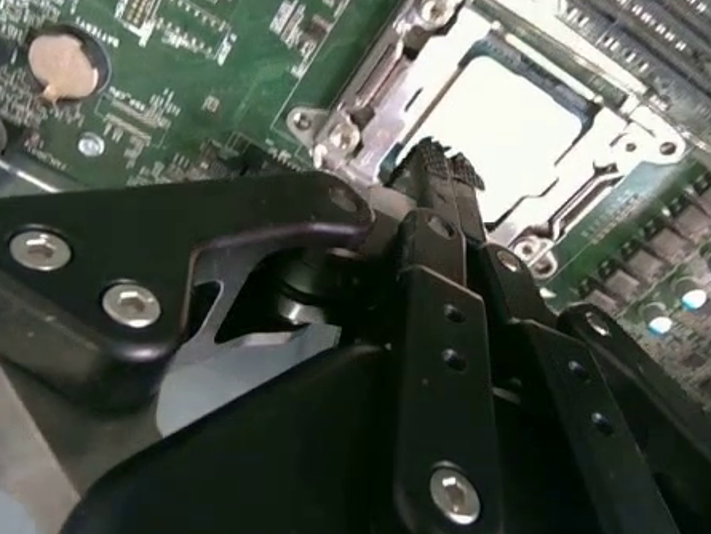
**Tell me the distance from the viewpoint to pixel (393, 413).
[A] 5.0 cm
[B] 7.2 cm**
B

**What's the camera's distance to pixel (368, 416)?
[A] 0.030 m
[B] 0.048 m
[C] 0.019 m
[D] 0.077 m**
D

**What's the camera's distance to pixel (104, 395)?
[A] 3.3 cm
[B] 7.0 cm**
B

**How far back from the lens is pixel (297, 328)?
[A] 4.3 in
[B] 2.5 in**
A

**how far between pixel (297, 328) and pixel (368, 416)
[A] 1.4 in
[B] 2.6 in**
A

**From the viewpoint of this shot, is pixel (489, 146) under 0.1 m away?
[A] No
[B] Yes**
A

